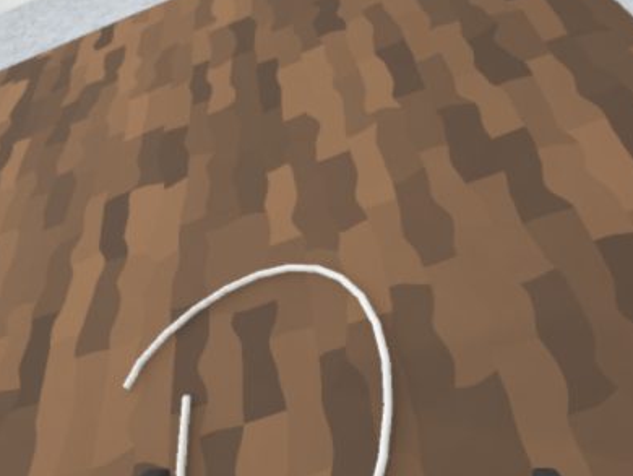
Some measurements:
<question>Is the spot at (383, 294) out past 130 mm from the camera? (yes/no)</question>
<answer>yes</answer>
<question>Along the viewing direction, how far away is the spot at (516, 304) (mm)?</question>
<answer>~177 mm</answer>
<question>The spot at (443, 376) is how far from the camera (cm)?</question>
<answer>~17.1 cm</answer>
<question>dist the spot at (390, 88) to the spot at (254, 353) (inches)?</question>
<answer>~7.1 in</answer>
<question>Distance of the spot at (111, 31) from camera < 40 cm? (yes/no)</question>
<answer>no</answer>
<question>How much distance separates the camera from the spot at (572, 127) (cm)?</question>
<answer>~22.4 cm</answer>
